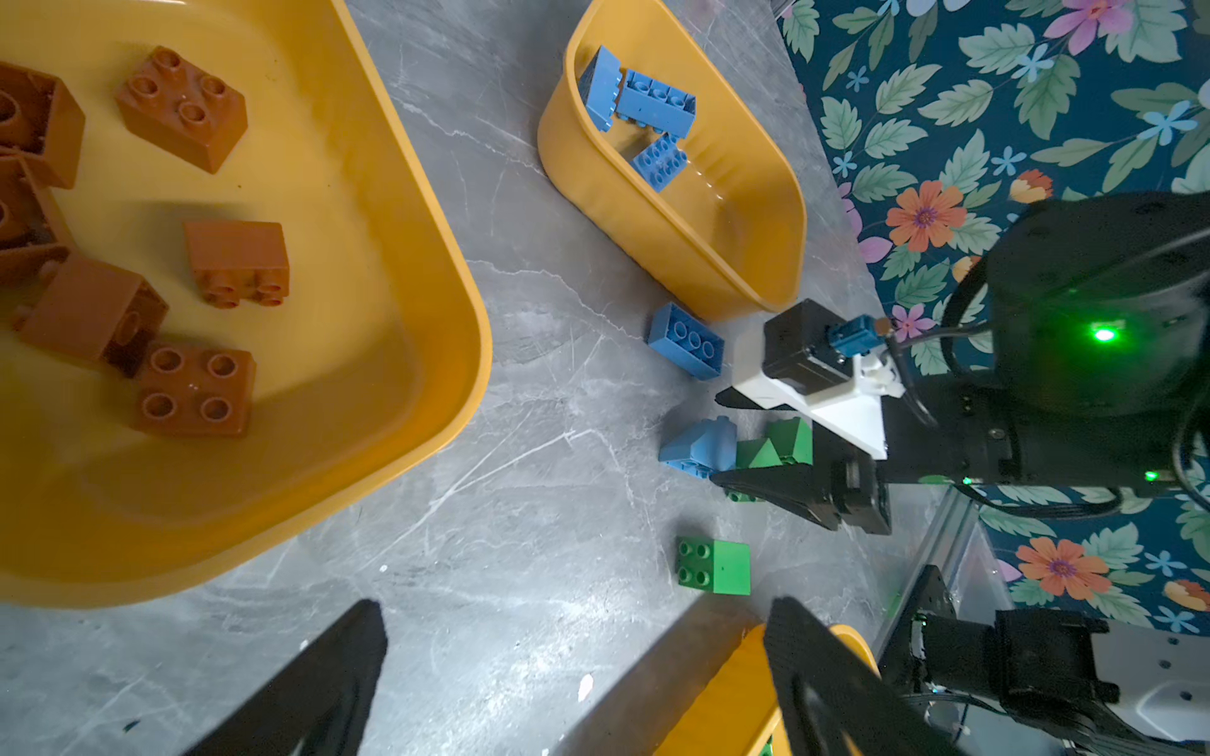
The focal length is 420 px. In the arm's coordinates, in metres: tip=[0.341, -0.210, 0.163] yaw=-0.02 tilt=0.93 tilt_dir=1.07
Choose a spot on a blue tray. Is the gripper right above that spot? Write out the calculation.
Blue tray: at (609, 196)
Going straight down, the gripper lands at: (420, 575)
Error right in the picture ≈ 0.088 m
Error up in the picture ≈ 0.221 m
Picture right, in the arm's axes = (cos(yaw), sin(yaw)) = (cos(-0.02), sin(-0.02)) = (1.000, -0.020)
Picture up, in the arm's axes = (-sin(yaw), cos(yaw)) = (0.020, 1.000)
Move = error right · picture right + error up · picture up = 0.088 · (1.000, -0.020) + 0.221 · (0.020, 1.000) = (0.092, 0.219) m
Goal = tip + move = (0.341, -0.210) + (0.092, 0.219) = (0.433, 0.009) m
Length of the move = √(0.092² + 0.219²) = 0.238 m
Lined up (within 0.02 m)? 0.238 ≥ 0.02, so no
